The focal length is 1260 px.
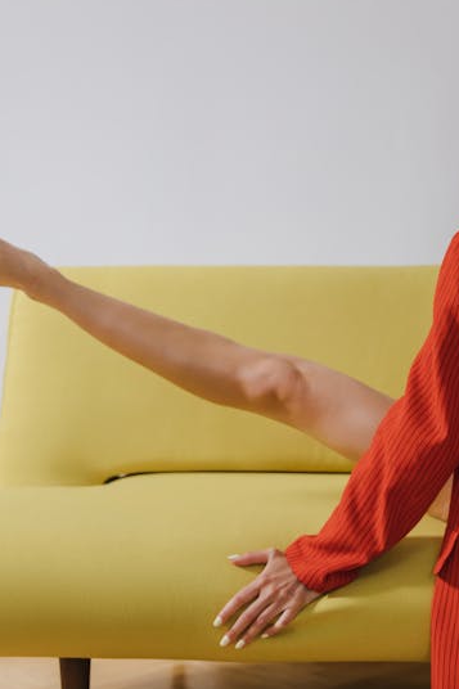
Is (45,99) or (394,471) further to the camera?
(45,99)

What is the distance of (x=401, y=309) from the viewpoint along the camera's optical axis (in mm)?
2335

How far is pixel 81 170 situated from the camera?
2.86 meters

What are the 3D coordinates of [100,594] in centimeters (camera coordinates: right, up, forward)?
(-16, -31, 160)

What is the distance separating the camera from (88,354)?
2295mm

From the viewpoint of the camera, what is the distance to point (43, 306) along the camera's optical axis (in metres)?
2.34

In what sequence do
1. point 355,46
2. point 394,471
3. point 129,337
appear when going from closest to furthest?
point 394,471 < point 129,337 < point 355,46

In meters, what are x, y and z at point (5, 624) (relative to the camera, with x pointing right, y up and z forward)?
(-0.28, -0.34, 1.61)

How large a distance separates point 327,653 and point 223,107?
1.54 meters

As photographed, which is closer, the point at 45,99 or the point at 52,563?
the point at 52,563

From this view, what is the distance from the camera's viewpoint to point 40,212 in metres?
2.87

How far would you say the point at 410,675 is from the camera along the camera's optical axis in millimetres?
2529

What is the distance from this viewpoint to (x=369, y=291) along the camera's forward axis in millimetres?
2353

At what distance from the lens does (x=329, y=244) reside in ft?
9.30

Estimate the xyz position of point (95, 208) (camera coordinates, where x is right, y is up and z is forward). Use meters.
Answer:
(-0.30, 0.31, 2.86)

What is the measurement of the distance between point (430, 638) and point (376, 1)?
167 cm

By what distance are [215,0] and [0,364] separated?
96 centimetres

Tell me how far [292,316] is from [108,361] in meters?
0.35

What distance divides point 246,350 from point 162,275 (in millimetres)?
541

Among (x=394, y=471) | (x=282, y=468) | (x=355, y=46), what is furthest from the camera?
(x=355, y=46)

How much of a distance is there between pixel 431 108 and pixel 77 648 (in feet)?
5.34

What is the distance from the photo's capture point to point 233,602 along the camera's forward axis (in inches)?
61.8
